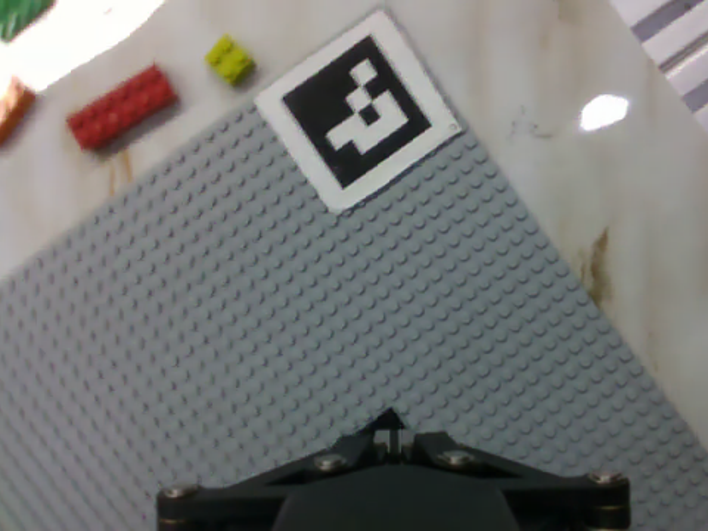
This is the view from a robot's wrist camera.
What's the camera's distance to the marker near (357, 108)? No need to be exact. Answer: 30 centimetres
Looking at this photo, what's the depth of the red block near (121, 108)? No need to be exact. Answer: 31 centimetres
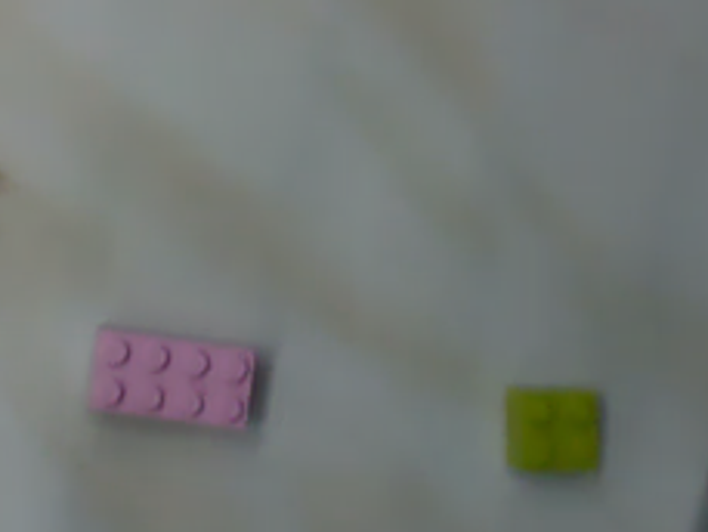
What's the camera's distance to the point at (632, 431)? No need to be exact. Answer: 30 centimetres
Looking at this photo, what's the depth of the point at (26, 208)? No need to be exact. Answer: 28 centimetres
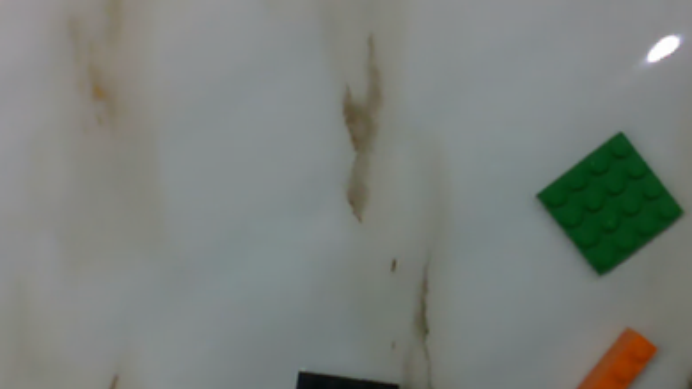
What's the camera's distance to the green brick near (611, 203)? No need to be exact. Answer: 25 centimetres
Looking at this photo, what's the depth of the point at (664, 151)? No need to be exact. Answer: 25 centimetres
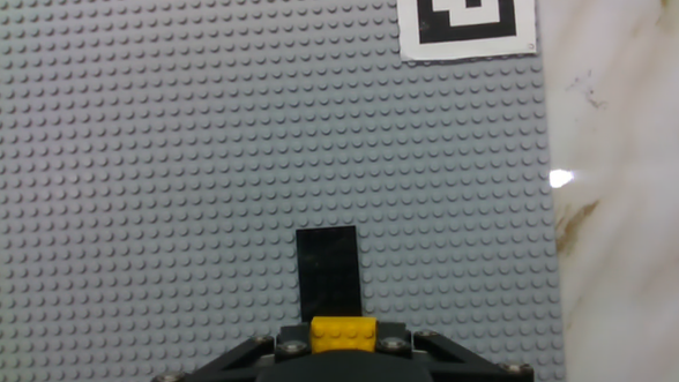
What's the camera's distance to the black brick near (329, 271)? No need to be exact. Answer: 27 centimetres
Looking at this photo, what's the depth of the point at (568, 270)? No need to be exact. Answer: 27 centimetres
